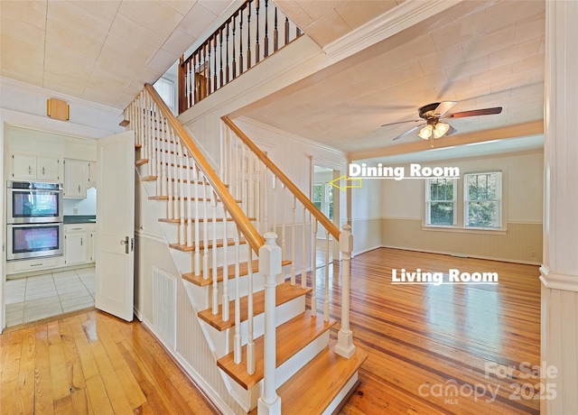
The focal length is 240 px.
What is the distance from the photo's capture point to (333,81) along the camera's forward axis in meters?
2.37

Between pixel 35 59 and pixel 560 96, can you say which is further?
pixel 35 59

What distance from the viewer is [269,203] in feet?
12.4

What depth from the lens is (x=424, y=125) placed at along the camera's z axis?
3107 millimetres

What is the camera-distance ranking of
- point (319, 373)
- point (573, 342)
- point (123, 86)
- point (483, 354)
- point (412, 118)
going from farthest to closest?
point (412, 118) > point (123, 86) > point (483, 354) > point (319, 373) > point (573, 342)

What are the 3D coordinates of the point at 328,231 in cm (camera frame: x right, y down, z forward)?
(32, 20, 196)

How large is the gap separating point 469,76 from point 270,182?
264 centimetres

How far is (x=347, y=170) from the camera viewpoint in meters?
5.69

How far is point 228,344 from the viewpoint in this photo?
1489 millimetres

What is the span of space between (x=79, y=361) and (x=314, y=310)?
201 cm

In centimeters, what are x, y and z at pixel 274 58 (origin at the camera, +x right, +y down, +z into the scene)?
(-13, -135, 215)

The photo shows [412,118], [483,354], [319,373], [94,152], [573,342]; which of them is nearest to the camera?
[573,342]

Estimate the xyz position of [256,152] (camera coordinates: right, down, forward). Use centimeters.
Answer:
(-35, -59, 254)

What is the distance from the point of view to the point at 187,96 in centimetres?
353

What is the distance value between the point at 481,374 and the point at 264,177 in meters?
2.55

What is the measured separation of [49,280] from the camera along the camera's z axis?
4004mm

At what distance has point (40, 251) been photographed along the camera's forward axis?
4.23 m

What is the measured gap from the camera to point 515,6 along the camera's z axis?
1351 mm

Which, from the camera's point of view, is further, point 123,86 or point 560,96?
point 123,86

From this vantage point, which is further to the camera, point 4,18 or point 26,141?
point 26,141

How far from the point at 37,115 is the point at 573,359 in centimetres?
460

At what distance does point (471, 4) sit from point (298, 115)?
86.9 inches

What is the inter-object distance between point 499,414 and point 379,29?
8.41ft
